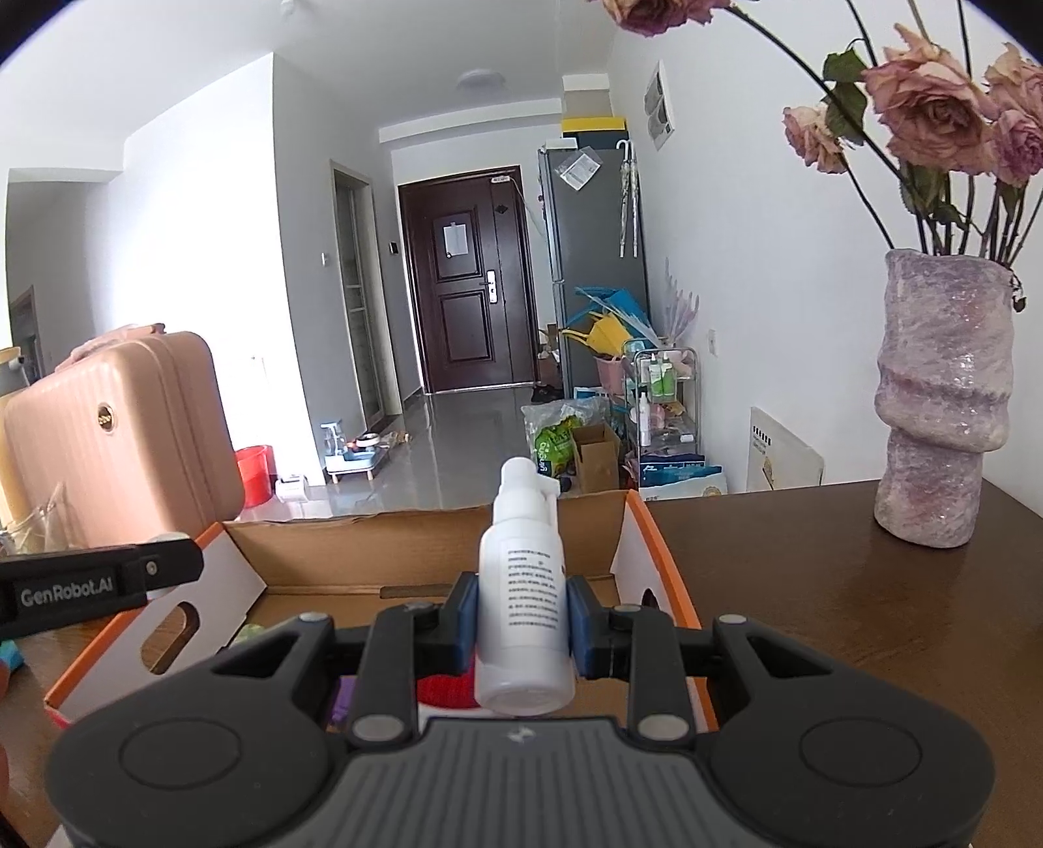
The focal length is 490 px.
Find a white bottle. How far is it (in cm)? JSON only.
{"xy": [523, 666], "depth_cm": 10.8}
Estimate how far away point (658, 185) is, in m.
1.985
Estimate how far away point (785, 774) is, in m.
0.043
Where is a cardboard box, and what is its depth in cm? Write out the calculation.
Pixel: (595, 445)
Endpoints: (575, 461), (618, 455)
Apparent span = sqrt((618 - 575)**2 + (461 - 455)**2) = 43 px
Physical span ~ 19.8 cm
Depth = focal length * physical span / apparent span = 490 * 19.8 / 43 = 225.6 cm
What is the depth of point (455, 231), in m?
4.166
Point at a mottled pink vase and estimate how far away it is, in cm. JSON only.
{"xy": [918, 393], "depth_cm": 27.9}
